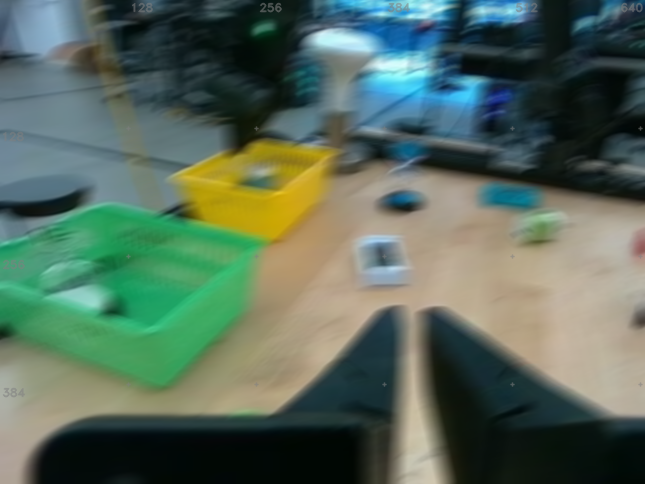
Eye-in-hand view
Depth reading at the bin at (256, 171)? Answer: 0.508 m.
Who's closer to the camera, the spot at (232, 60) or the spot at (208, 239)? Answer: The spot at (208, 239).
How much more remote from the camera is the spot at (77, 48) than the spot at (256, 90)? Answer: 4.937 m.
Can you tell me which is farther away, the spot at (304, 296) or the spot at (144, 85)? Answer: The spot at (144, 85).
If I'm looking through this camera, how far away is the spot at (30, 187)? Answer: 0.274 m.
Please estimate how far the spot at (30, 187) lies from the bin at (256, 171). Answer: 0.258 m.
